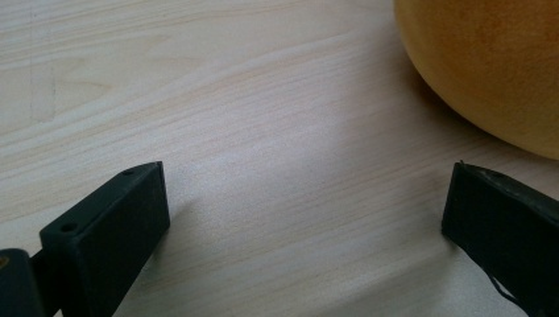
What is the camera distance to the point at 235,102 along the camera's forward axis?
0.396 ft

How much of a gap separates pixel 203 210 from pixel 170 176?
0.063ft

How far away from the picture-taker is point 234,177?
106mm

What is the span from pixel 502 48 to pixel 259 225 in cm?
8.4

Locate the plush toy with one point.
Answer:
(487, 65)

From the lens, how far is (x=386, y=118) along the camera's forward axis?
11.7cm

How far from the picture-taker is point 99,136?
114mm

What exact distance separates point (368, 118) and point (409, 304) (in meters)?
0.068

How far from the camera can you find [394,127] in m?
0.115

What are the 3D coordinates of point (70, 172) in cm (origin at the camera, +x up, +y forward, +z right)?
(-0.6, 10.7, -7.9)

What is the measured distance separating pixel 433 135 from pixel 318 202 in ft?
0.181

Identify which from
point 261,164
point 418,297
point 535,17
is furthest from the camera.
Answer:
point 261,164

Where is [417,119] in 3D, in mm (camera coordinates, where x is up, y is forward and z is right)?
(16, 117, 57)

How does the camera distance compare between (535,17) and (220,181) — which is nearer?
(535,17)

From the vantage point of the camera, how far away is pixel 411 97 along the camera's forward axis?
122mm

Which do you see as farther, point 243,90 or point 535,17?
point 243,90

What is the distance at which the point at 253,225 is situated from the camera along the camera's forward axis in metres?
0.099

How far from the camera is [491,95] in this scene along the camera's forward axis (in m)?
0.080
